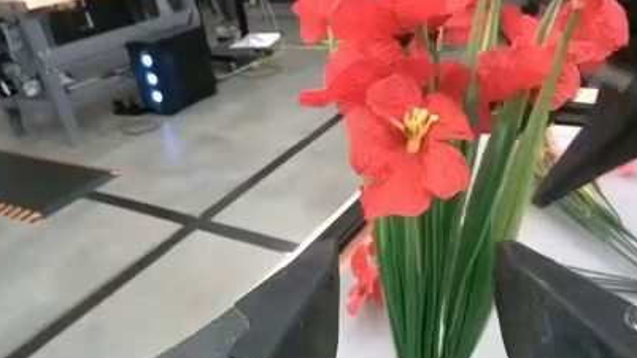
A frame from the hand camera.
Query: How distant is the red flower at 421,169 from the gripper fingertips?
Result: ~24 millimetres
